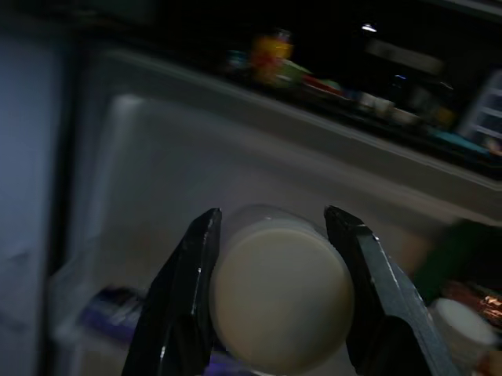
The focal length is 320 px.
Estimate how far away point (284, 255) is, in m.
0.076
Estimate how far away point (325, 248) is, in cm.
7.6
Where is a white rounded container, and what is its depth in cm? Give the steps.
Location: (283, 290)
Edge pixels: (212, 278), (352, 307)
Span in the image = √((352 - 212)² + (307 - 278)²) = 143 px
True span ≈ 3.4 cm
Distance from the camera = focal length · true span / span in the image = 320 · 3.4 / 143 = 7.6 cm
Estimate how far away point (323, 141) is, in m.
0.257
